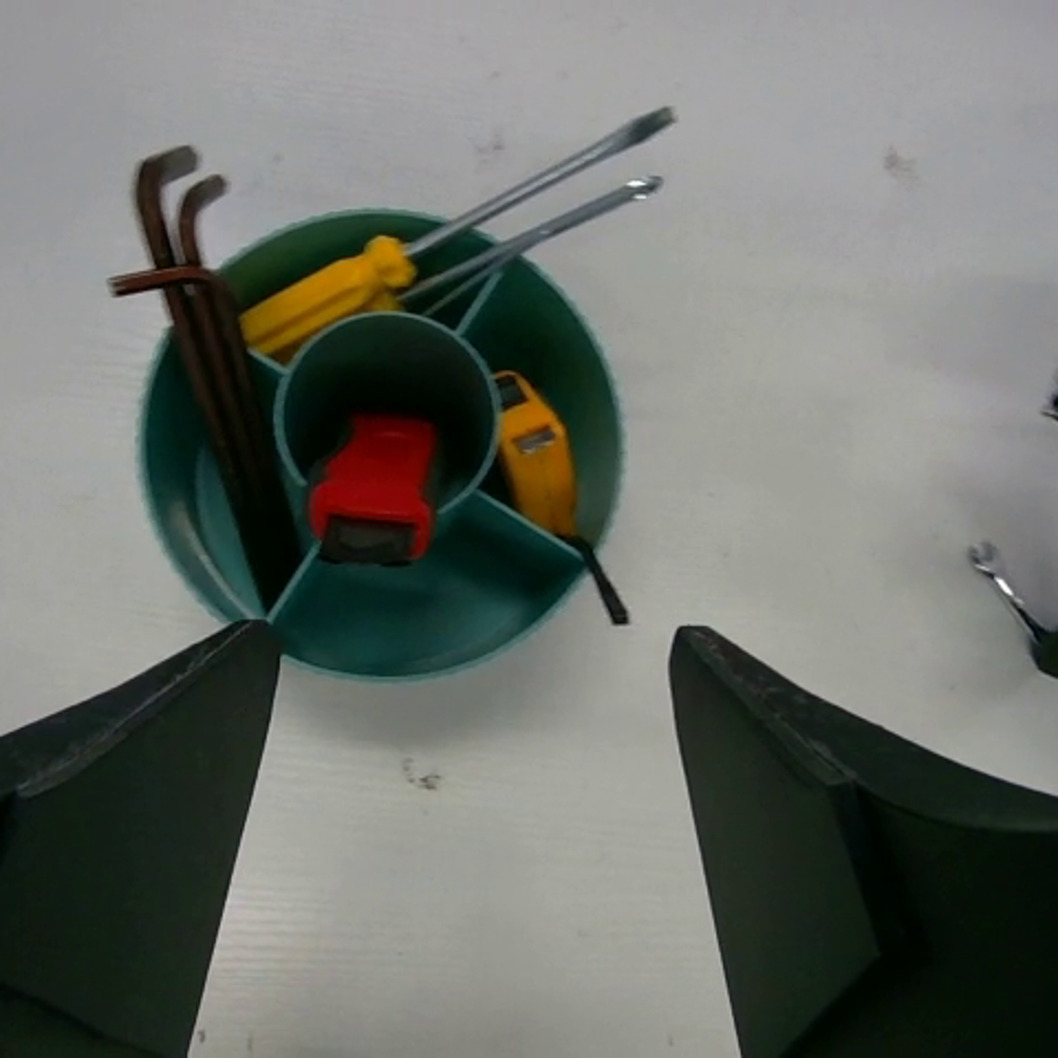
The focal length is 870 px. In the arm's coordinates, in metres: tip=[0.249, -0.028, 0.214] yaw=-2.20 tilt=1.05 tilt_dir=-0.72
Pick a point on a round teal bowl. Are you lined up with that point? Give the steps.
Round teal bowl: pixel (437, 616)
Spot straight below the gripper: (414, 661)
Gap right in the picture: about 0.008 m
Gap up in the picture: about 0.017 m
Picture right, in the arm's axes = (cos(yaw), sin(yaw)) = (cos(-2.20), sin(-2.20)) = (-0.589, -0.808)
Picture up, in the arm's axes = (-sin(yaw), cos(yaw)) = (0.808, -0.589)
Move = gap right * picture right + gap up * picture up = 0.008 * (-0.589, -0.808) + 0.017 * (0.808, -0.589) = (0.009, -0.016) m
Goal = tip + move = (0.249, -0.028) + (0.009, -0.016) = (0.258, -0.044) m
Distance to move = sqrt(0.009^2 + (-0.016)^2) = 0.018 m
Lined up (within 0.02 m)? 0.018 < 0.02, so yes
